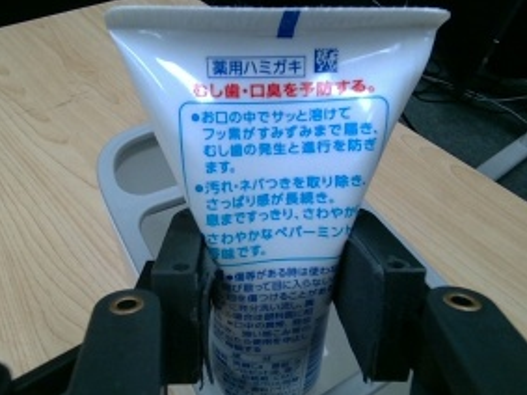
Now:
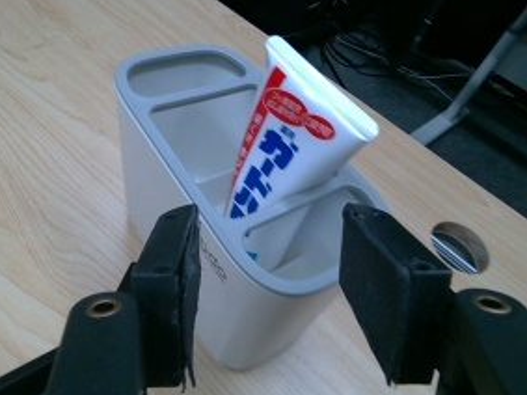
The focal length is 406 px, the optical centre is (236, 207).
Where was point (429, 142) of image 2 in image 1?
[504, 173]
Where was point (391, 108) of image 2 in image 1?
[459, 136]
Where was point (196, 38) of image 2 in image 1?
hidden
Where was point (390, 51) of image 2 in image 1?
[453, 74]
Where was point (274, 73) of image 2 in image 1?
moved
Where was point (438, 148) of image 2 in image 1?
[516, 178]
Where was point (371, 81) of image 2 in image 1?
[434, 107]
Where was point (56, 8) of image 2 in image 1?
[87, 60]
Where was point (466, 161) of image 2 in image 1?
out of view
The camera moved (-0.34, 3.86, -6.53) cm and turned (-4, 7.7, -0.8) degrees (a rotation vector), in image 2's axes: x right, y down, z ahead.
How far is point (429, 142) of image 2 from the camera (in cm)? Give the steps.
In image 1: (504, 173)
Lens distortion: small
With the camera's turn undone = (504, 173) rotated by (4, -7.7, 0.8) degrees = (434, 151)
Parallax in y = 151 - 142 = 9 px, too small to triangulate
Depth by eye ≈ 150.4 cm
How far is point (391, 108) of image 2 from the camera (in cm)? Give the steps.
In image 1: (459, 136)
Lens distortion: small
With the camera's turn undone = (459, 136) rotated by (4, -7.7, 0.8) degrees = (396, 114)
Parallax in y = 114 - 108 = 6 px, too small to triangulate
Depth by eye ≈ 160.8 cm
